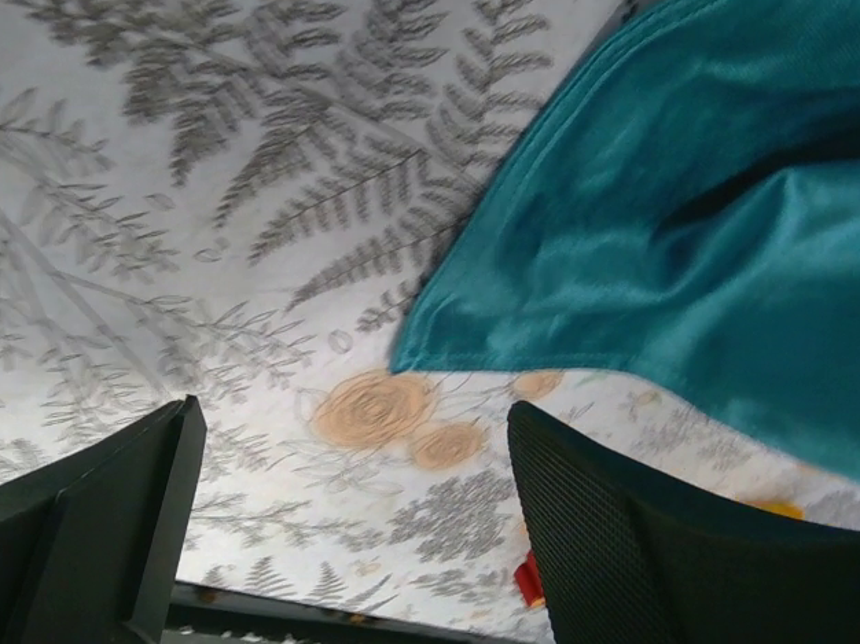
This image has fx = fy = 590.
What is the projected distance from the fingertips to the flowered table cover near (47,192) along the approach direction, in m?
About 0.010 m.
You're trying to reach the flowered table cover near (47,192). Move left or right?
Left.
